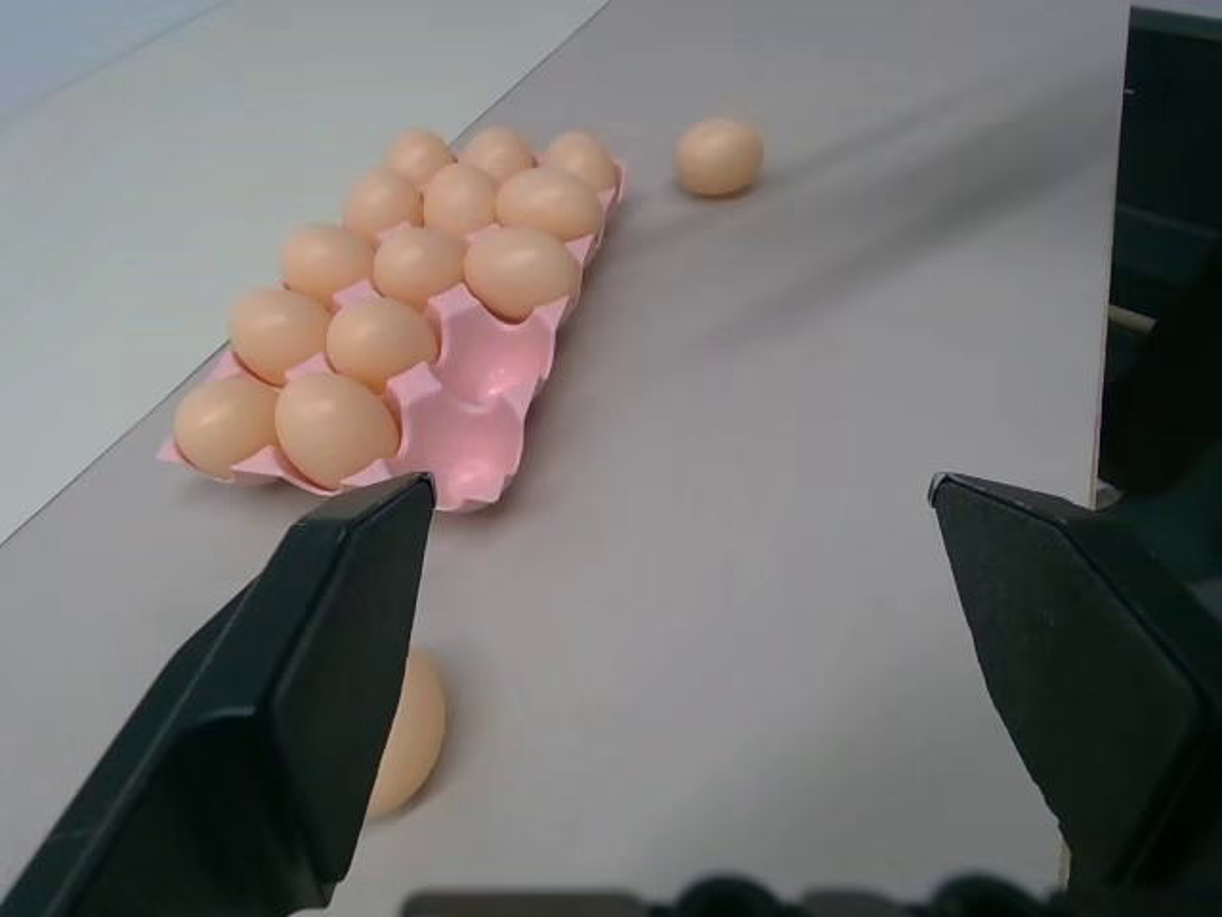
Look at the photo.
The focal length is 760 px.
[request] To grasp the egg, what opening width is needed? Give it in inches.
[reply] Approximately 2 in
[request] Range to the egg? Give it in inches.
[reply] Approximately 15 in
